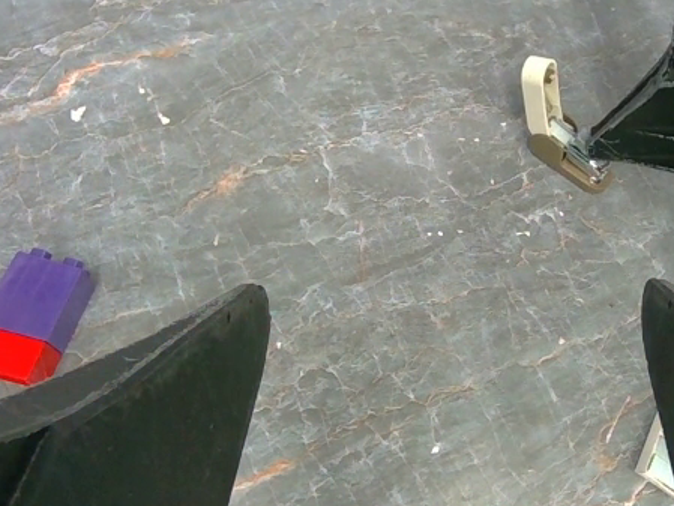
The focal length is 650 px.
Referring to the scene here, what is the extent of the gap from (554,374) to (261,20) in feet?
1.005

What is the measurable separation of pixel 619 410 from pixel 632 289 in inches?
3.29

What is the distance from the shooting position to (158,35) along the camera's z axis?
17.29 inches

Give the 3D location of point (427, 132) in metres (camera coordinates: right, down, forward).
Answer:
(0.062, -0.082, 0.439)

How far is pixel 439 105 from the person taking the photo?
447 millimetres

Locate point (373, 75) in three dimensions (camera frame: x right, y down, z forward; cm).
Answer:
(2.6, -12.3, 44.9)

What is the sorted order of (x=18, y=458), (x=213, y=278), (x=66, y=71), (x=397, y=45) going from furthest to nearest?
(x=397, y=45) → (x=66, y=71) → (x=213, y=278) → (x=18, y=458)

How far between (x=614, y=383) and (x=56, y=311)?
1.042ft

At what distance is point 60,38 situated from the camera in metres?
0.430

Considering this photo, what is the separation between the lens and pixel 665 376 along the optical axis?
12.2 cm

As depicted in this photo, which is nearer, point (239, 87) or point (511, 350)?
point (511, 350)

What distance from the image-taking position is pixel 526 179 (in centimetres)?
43.6

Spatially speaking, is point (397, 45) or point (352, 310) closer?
point (352, 310)

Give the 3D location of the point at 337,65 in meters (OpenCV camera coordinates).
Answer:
(0.001, -0.129, 0.448)

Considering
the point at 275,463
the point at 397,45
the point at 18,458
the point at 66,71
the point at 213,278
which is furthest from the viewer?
the point at 397,45

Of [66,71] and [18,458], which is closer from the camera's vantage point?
[18,458]

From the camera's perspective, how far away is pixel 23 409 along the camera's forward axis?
9.0 cm

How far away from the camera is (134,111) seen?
1.376ft

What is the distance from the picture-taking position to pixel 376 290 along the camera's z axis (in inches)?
15.66

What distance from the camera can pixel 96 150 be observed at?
40.8 centimetres

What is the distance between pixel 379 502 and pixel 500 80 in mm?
297

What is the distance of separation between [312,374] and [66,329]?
0.127 metres

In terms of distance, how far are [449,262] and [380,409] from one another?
10.1cm
